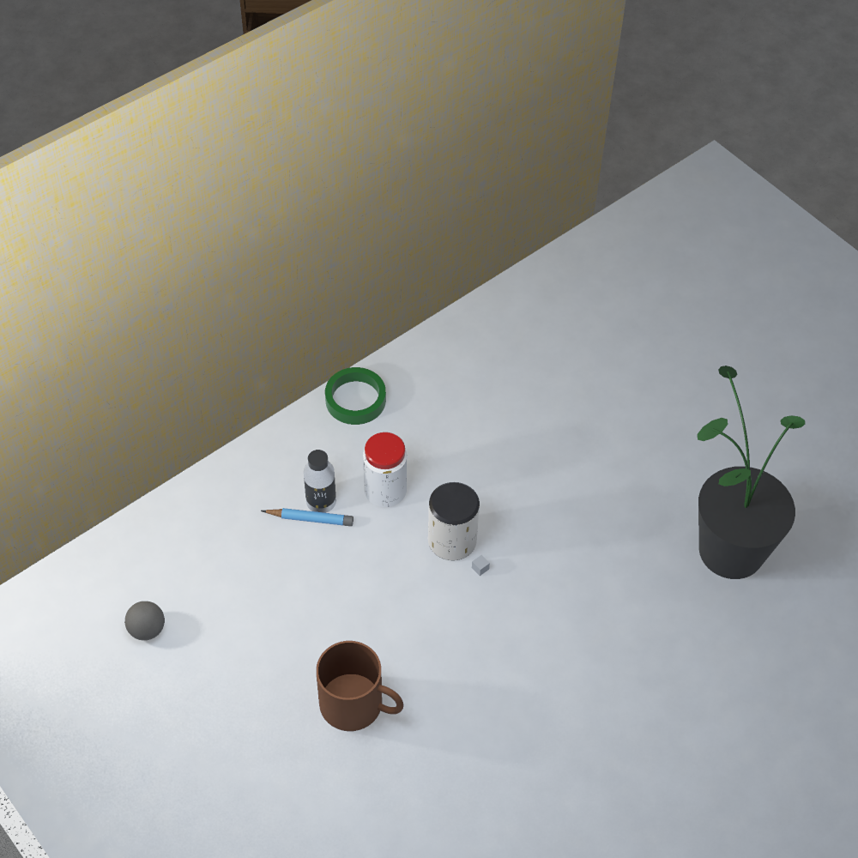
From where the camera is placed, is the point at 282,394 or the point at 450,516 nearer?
the point at 450,516

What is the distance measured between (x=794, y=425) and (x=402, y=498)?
1.979 feet

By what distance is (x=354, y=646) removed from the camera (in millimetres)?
2113

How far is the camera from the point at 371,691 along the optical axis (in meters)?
2.066

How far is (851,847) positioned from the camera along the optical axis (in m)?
2.052

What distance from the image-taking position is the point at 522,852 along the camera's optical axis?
2041 mm

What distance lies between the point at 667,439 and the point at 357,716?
694 millimetres

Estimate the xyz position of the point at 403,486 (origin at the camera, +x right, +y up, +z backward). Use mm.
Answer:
(-39, -88, -2329)

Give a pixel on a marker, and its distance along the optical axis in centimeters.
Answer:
(311,516), 232.3 centimeters

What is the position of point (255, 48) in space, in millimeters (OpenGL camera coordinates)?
(-258, 566, -2275)

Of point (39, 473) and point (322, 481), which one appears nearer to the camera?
point (322, 481)

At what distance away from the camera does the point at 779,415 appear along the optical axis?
97.09 inches

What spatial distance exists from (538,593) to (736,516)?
311 millimetres

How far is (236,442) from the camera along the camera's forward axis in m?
2.419

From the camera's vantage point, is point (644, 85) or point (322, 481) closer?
point (322, 481)

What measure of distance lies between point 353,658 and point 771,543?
616 mm

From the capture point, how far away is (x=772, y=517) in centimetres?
220.4

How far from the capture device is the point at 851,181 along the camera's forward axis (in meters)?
3.957

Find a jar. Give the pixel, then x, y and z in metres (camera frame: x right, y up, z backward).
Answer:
[384, 469], at (-0.066, -0.060, -2.270)
